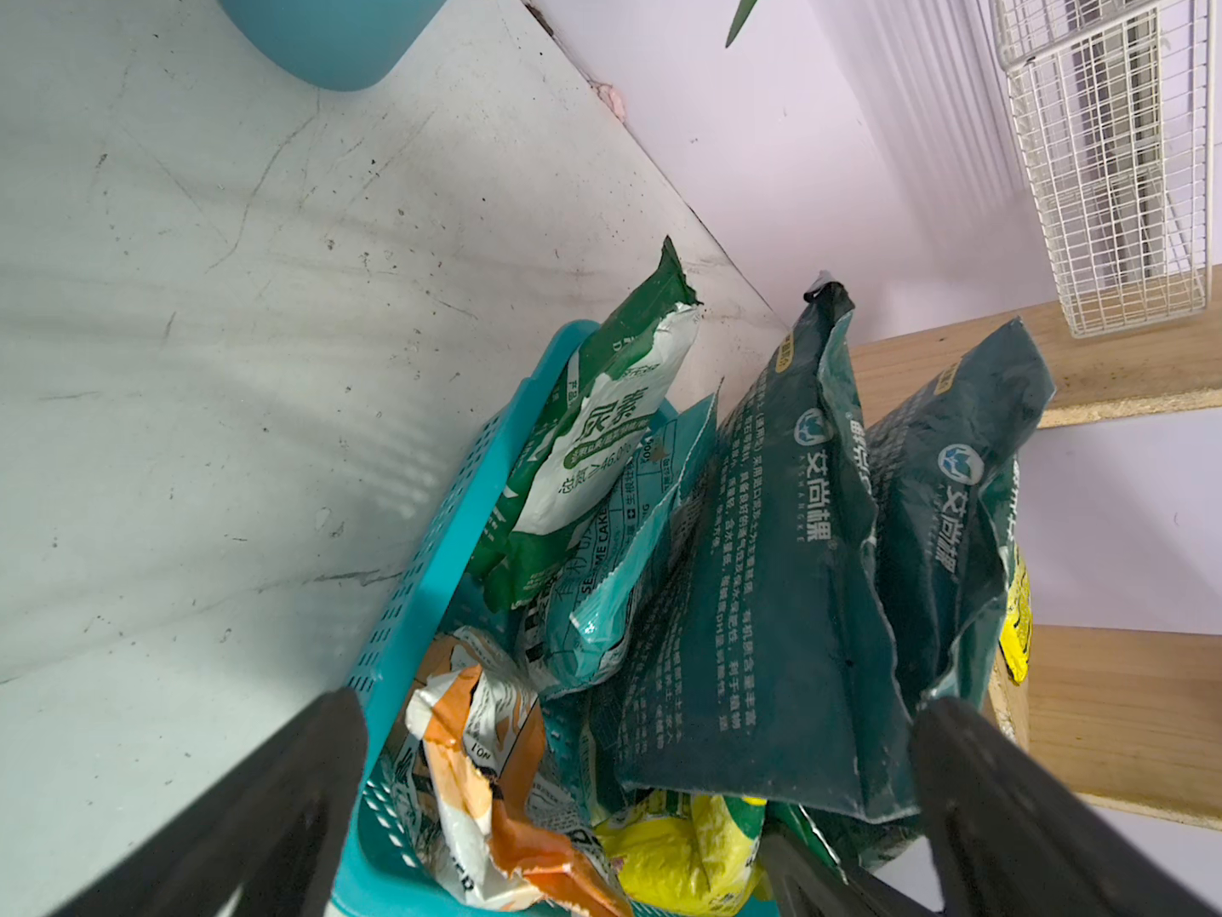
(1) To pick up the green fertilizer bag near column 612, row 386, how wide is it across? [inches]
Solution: 2.0
